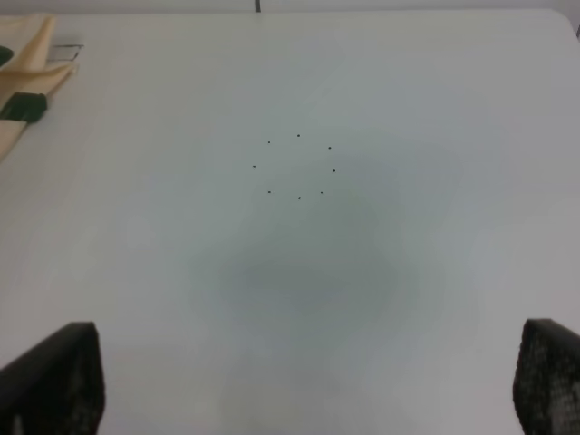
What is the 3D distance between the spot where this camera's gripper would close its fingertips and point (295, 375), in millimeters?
282

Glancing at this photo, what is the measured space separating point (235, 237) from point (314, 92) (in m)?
0.213

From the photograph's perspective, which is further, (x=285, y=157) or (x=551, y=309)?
(x=285, y=157)

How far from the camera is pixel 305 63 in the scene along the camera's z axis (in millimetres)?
636

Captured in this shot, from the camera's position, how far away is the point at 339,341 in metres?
0.405

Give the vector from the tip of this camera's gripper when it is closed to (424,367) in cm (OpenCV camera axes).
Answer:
(9.2, 7.3, 26.8)

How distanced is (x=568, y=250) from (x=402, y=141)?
0.588ft

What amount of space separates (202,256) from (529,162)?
312mm

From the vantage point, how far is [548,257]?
441 millimetres

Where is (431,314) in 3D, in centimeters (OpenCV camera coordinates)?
(10.9, 7.1, 41.5)

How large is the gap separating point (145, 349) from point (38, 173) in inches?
9.41

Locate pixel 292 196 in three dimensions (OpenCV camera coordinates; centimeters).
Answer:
(0.4, -2.3, 50.3)

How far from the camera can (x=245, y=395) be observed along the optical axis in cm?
38.3

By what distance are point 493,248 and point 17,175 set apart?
0.449 metres

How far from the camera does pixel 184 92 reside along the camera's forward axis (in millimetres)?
614

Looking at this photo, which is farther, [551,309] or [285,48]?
[285,48]

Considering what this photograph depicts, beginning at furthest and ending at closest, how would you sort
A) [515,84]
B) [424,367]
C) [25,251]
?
[515,84] → [25,251] → [424,367]

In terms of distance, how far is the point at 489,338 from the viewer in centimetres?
39.9

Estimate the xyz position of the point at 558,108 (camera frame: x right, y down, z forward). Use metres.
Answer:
(0.273, -0.113, 0.556)

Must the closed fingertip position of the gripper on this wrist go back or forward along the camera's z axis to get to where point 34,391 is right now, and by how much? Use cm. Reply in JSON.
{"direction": "back", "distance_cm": 3.0}

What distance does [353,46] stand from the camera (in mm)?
651

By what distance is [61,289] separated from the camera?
450mm

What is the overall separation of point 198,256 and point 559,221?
1.003 ft

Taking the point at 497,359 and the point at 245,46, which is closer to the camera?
the point at 497,359

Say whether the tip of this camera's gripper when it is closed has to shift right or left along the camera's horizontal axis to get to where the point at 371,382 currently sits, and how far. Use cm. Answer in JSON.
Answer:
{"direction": "right", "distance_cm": 5.3}

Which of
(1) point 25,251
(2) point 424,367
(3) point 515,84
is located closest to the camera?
(2) point 424,367

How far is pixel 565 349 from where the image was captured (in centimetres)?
10.2
